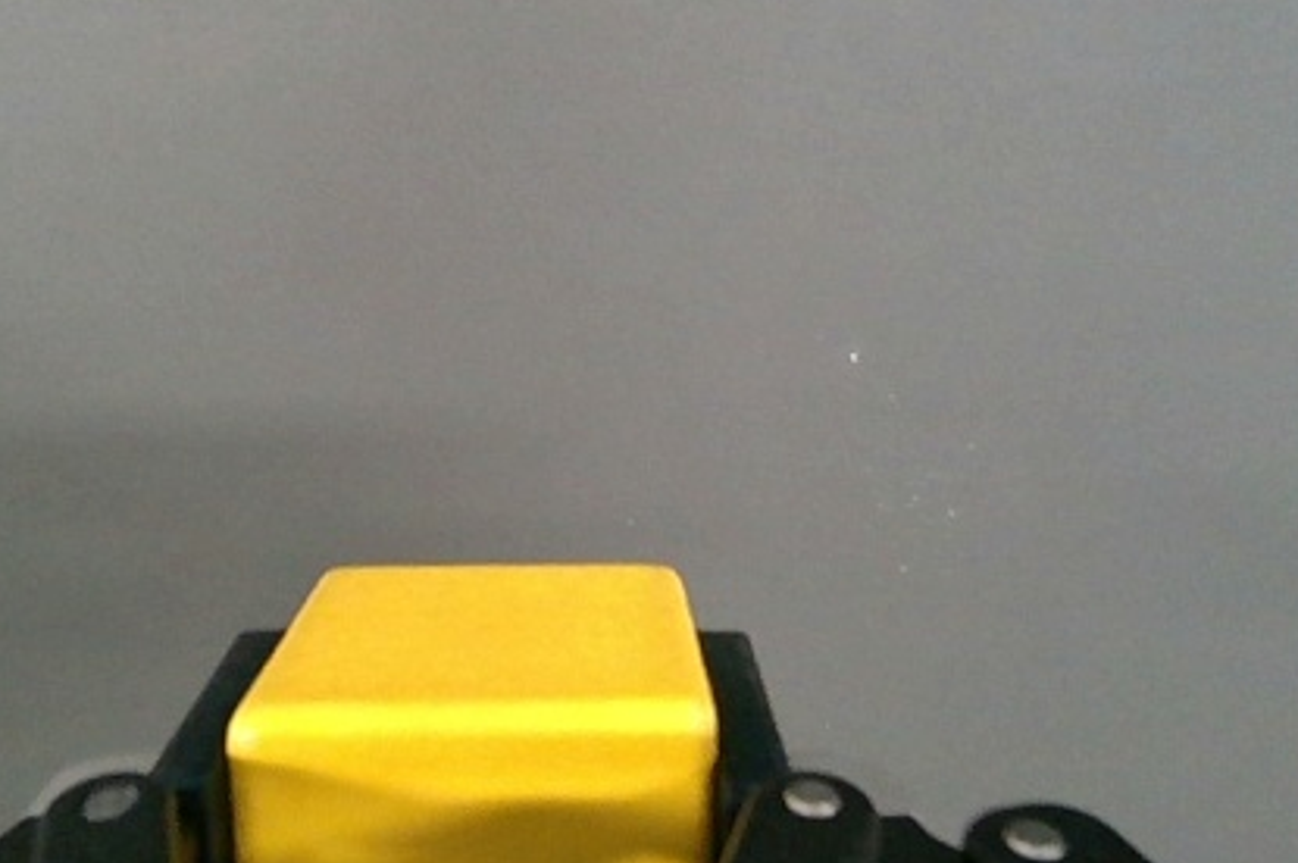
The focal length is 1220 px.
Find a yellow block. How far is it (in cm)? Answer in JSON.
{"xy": [470, 748], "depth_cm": 11.9}
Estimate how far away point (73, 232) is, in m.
0.541
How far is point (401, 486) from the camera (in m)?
0.555
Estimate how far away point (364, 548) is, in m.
0.561
